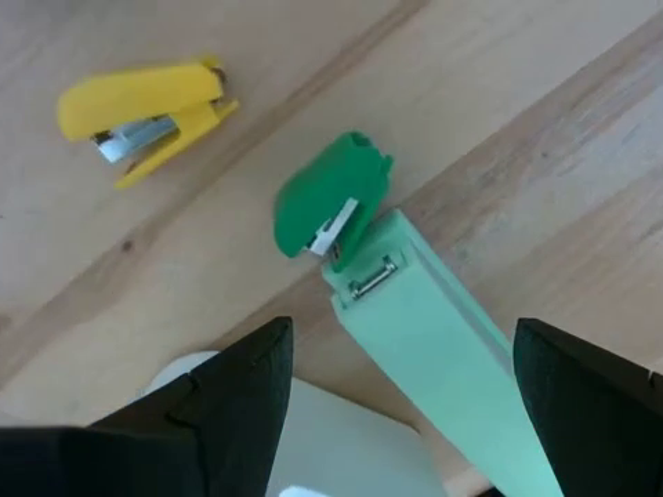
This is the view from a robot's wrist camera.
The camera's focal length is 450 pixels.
- Depth to the long mint stapler at column 446, row 351, please.
- 123 millimeters.
- Not the pixel distance, the real one: how far is the point at column 427, row 218 from the long mint stapler at column 446, row 351?
- 45 millimeters.
- What's the distance to the point at column 26, row 174 from the camera position?
- 131 millimeters.
- camera to the point at column 427, row 218 distance pls
- 147 millimeters.
- The point at column 26, row 174 is how far from the point at column 245, row 178?
- 60 millimeters.
